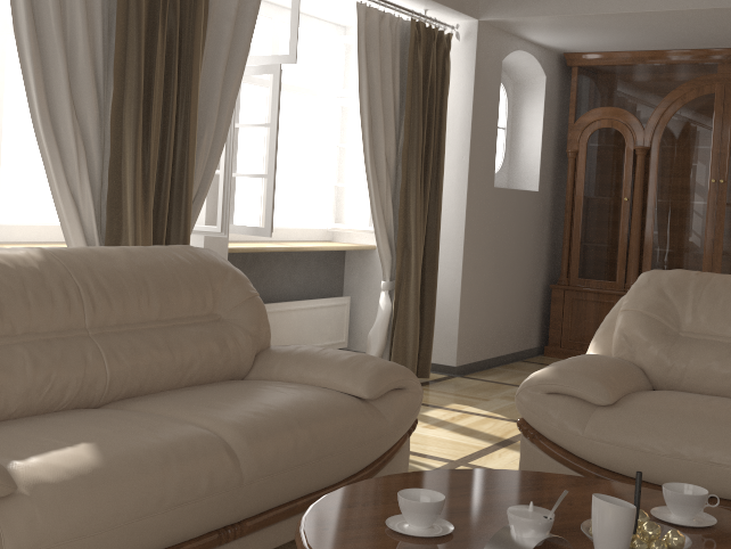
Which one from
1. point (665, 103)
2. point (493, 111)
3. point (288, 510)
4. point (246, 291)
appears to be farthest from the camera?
point (665, 103)

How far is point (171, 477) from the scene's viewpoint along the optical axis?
249cm

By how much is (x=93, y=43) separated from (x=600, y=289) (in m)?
4.66

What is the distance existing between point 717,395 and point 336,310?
10.9 ft

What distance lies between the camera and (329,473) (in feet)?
10.1

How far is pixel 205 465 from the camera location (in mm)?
2603

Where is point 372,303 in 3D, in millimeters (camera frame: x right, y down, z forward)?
(49, 197, 6927)

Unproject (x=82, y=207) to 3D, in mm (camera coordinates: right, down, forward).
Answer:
(-1127, -265, 3980)

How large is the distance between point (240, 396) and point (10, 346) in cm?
71

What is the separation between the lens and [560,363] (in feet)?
12.2

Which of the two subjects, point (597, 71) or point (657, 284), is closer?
point (657, 284)

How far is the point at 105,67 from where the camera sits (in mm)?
4009

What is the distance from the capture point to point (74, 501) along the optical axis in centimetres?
222

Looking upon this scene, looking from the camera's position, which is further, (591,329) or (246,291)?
(591,329)

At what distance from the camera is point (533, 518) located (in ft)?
6.92

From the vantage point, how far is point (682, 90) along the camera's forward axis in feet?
23.7

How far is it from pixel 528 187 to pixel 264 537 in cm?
513

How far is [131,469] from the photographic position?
240 cm

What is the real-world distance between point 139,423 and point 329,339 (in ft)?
13.4

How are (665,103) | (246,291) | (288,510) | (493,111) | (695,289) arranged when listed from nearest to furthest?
(288,510), (246,291), (695,289), (493,111), (665,103)

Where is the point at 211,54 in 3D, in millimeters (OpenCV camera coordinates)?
(-707, -1009, 4571)

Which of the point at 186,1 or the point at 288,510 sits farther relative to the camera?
the point at 186,1

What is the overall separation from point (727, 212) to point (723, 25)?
1442mm
